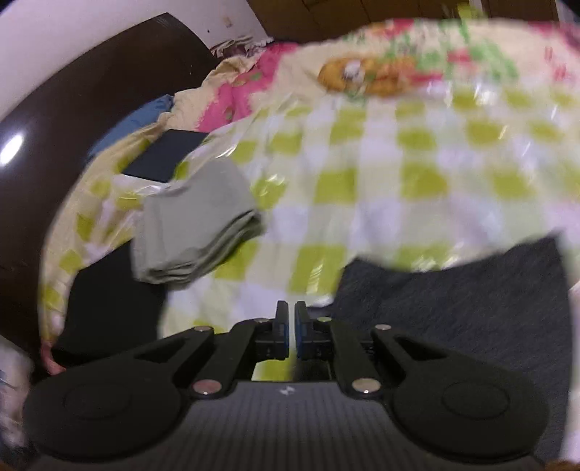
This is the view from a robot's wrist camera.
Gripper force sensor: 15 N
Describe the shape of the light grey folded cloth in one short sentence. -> It is folded into a roughly rectangular shape.
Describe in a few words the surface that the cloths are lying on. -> A patterned, checked sheet
Figure out whether the spot at 452,308 or pixel 145,193 is nearer the camera. -> The spot at 452,308
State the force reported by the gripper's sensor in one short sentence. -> The gripper force sensor reads 15 N.
What's the distance from my viewpoint to pixel 472,124? -> About 30.2 cm
Am I right that pixel 206,100 is closer to the camera than pixel 444,153, or not? -> Nope
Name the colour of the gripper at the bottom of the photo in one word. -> Black
